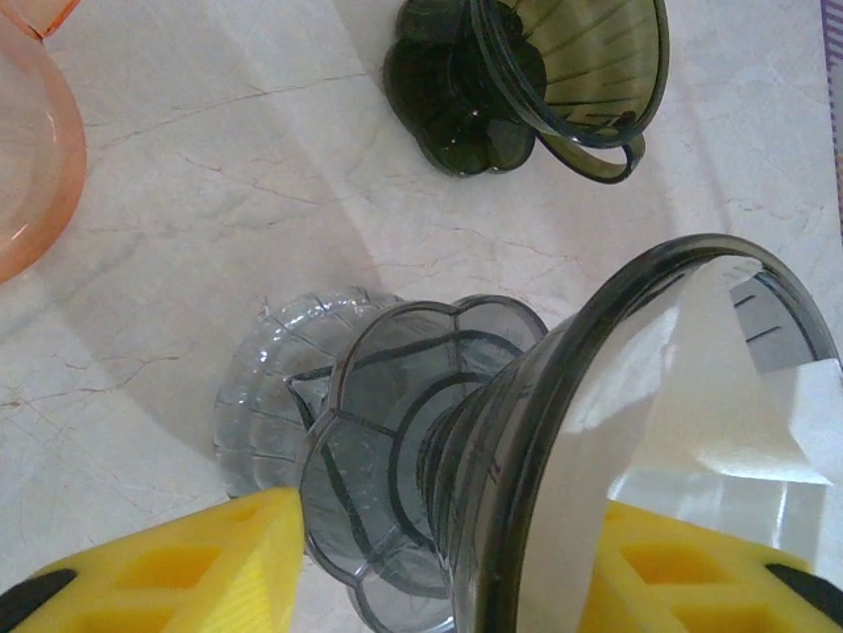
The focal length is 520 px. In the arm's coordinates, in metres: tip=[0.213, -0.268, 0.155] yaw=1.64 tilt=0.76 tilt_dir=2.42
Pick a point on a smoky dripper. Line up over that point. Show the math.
Smoky dripper: at (397, 434)
Going straight down, the gripper lands at: (333, 474)
Gap right in the picture ≈ 0.017 m
Gap up in the picture ≈ 0.009 m
Picture right, in the arm's axes = (cos(yaw), sin(yaw)) = (cos(1.64), sin(1.64)) = (-0.069, 0.998)
Picture up, in the arm's axes = (-sin(yaw), cos(yaw)) = (-0.998, -0.069)
Move = gap right × picture right + gap up × picture up = 0.017 × (-0.069, 0.998) + 0.009 × (-0.998, -0.069) = (-0.010, 0.016) m
Goal = tip + move = (0.213, -0.268) + (-0.010, 0.016) = (0.203, -0.252) m
Length of the move = √((-0.010)² + 0.016²) = 0.019 m
Lined up already (within 0.02 m)? 0.019 < 0.02, so yes
